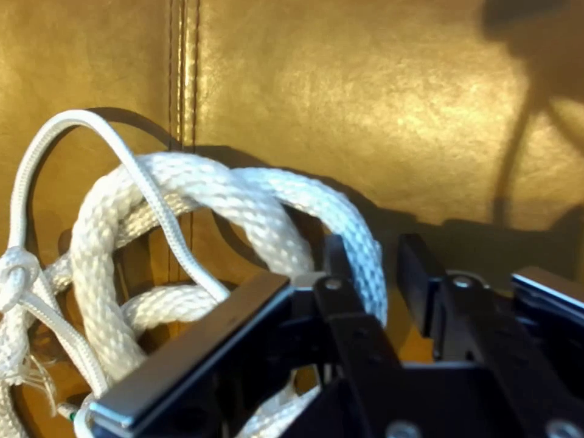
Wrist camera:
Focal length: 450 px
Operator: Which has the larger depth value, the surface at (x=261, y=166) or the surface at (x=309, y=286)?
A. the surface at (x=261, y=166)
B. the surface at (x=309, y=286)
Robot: A. the surface at (x=261, y=166)
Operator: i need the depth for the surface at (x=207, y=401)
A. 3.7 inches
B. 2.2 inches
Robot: A. 3.7 inches
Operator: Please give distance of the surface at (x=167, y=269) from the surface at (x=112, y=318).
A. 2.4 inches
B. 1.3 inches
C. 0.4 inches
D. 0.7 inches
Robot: B. 1.3 inches
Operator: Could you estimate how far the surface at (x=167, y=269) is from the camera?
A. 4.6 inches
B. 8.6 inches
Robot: B. 8.6 inches
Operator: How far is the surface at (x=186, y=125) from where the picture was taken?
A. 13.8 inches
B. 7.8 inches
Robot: B. 7.8 inches
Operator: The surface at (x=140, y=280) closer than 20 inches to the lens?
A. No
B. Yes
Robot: B. Yes
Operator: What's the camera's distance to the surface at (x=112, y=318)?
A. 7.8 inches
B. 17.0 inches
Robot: A. 7.8 inches
